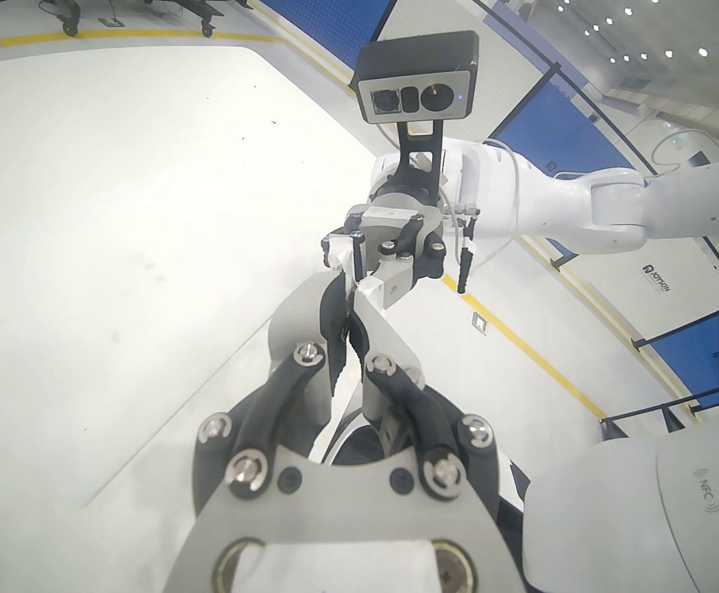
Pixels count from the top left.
Prompt: Would you say the surface at (385, 24) sits under 1.8 m away from the camera? Write 1 for yes and 0 for no.
Response: 0

Prompt: Depth estimate for the surface at (345, 110), please. Measure in m. A rough figure will do.
Response: 2.4

Prompt: how far away is the surface at (531, 346) from the camera in this shot
Measure in m. A rough figure will do.
Response: 1.8

Prompt: Quick one: depth of the surface at (107, 109)? Measure in m. A rough figure will do.
Response: 0.3

Prompt: Depth reading at the surface at (637, 366)? Measure in m. A rough figure will do.
Response: 2.6

Prompt: Is the camera more than 0.4 m away from the surface at (318, 452)? Write 1 for yes and 0 for no.
Response: 0

Prompt: is the camera less than 0.6 m away from the surface at (465, 253)
Write 1 for yes and 0 for no.
Response: 1

Prompt: Estimate, in the real 3D scene, the distance from the surface at (107, 109) to the surface at (465, 253). Measure in m. A rough figure will do.
Response: 0.5

